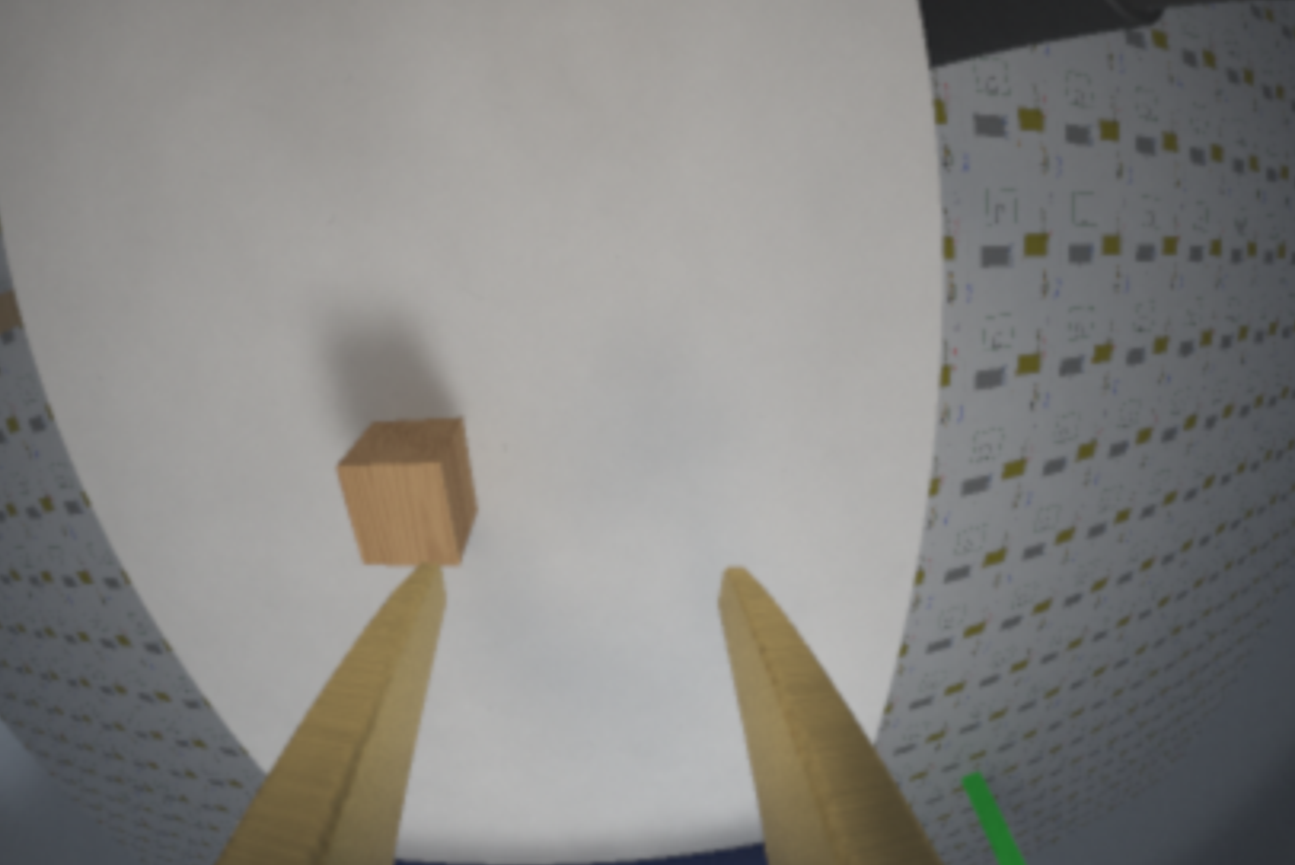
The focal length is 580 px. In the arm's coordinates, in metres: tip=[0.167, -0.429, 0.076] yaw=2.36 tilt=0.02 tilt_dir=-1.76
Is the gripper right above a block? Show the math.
Block: at (409, 493)
Going straight down, the gripper lands at: (587, 422)
Gap right in the picture ≈ -0.074 m
Gap up in the picture ≈ -0.013 m
Picture right, in the arm's axes = (cos(yaw), sin(yaw)) = (cos(2.36), sin(2.36)) = (-0.710, 0.704)
Picture up, in the arm's axes = (-sin(yaw), cos(yaw)) = (-0.704, -0.710)
Move = gap right · picture right + gap up · picture up = -0.074 · (-0.710, 0.704) + (-0.013) · (-0.704, -0.710) = (0.062, -0.043) m
Goal = tip + move = (0.167, -0.429) + (0.062, -0.043) = (0.229, -0.472) m
Length of the move = √(0.062² + (-0.043)²) = 0.075 m
Lined up (within 0.02 m)? 0.075 ≥ 0.02, so no
